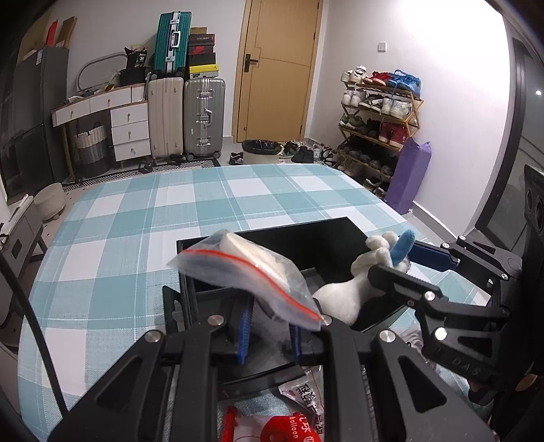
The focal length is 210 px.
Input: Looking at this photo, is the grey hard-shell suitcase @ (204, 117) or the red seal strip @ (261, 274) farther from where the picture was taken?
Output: The grey hard-shell suitcase
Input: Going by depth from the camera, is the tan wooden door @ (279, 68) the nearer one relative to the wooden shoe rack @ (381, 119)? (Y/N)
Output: N
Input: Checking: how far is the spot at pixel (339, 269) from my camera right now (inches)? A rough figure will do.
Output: 9 inches
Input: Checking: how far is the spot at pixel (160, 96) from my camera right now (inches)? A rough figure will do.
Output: 49 inches
